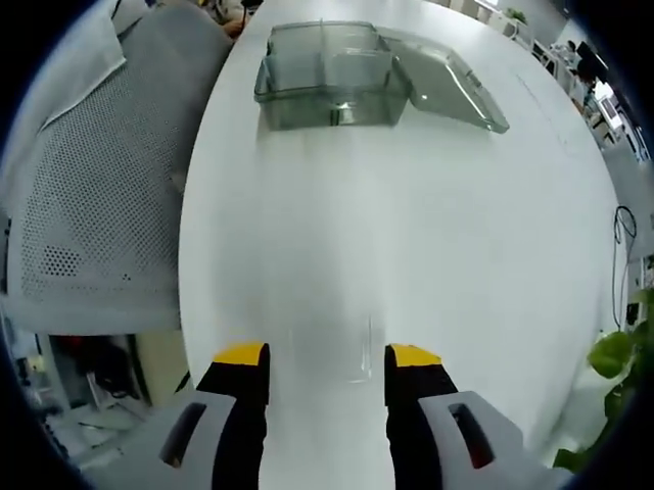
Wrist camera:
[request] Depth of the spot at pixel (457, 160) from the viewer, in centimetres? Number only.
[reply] 15.4
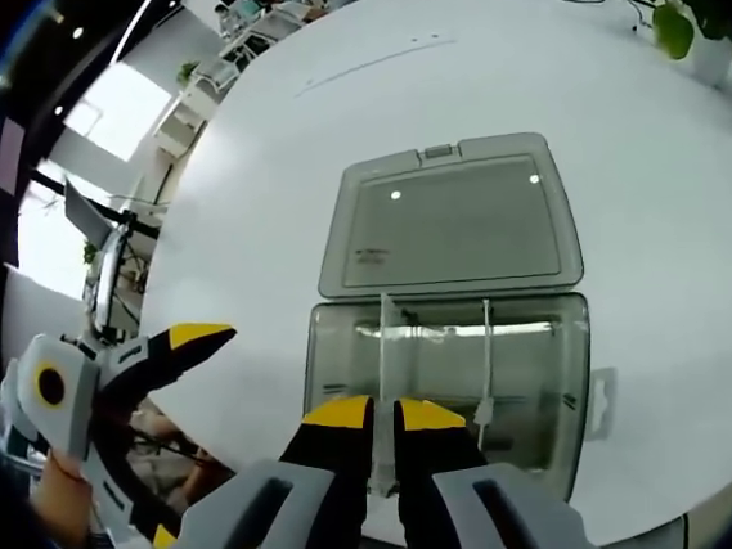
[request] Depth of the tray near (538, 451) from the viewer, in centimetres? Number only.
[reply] 11.6
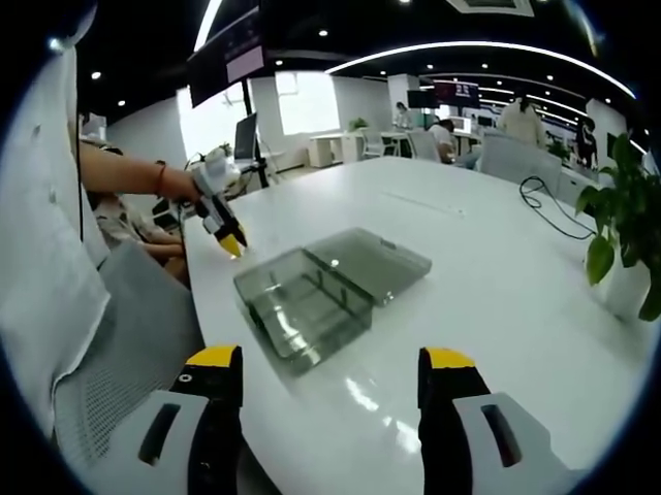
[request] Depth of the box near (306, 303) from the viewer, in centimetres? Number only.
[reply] 29.1
